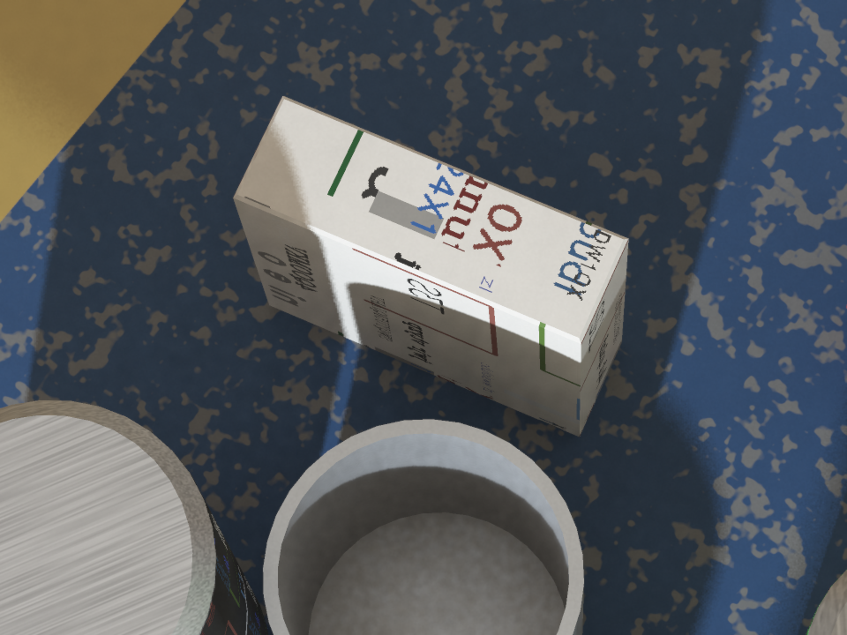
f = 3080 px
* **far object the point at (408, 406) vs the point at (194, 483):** the point at (408, 406)
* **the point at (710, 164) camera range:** 73.1 cm
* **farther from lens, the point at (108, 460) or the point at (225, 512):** the point at (225, 512)
